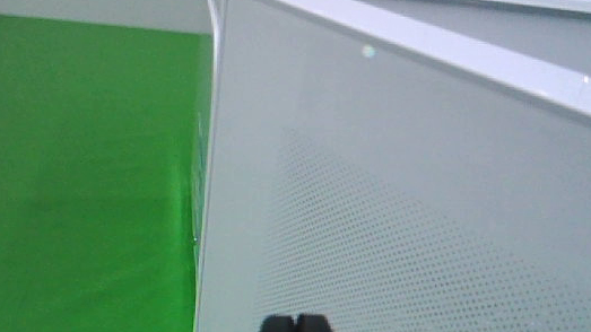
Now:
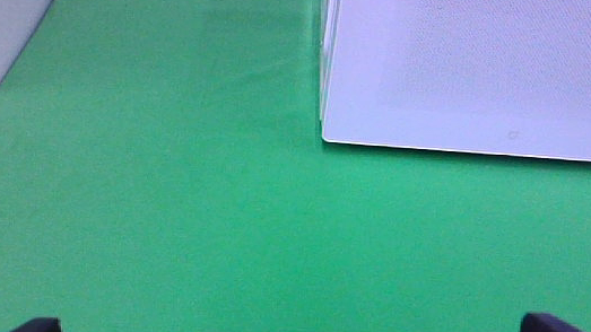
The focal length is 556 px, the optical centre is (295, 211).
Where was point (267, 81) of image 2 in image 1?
[114, 302]
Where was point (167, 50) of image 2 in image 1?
out of view
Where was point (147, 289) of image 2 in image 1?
out of view
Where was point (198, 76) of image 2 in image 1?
[2, 304]
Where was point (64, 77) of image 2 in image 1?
out of view
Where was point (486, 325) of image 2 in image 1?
out of view
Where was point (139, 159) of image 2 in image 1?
out of view
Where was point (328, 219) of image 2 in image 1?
out of view
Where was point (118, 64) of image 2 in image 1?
out of view
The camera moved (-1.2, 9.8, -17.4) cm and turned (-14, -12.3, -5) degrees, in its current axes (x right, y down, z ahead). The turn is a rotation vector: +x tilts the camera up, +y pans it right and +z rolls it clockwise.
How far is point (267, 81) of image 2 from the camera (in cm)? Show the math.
In image 1: (114, 302)
Lens distortion: small
Without the rotation = (114, 302) rotated by (14, 12.3, 5) degrees = (239, 154)
Shift in y = 154 - 81 = 73 px
Pixels from centre = 154 - 211 = -57 px
Depth = (focal length × move down - pixels from centre × move ahead) / shift = (556 × 9.8 - (-57) × (-17.4)) / 73 = (5448.8 - 991.8) / 73 = 4457 / 73 = 61.1 cm
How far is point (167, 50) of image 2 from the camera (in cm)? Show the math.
In image 1: out of view, so can't triangulate
Estimated depth ≈ 64.8 cm
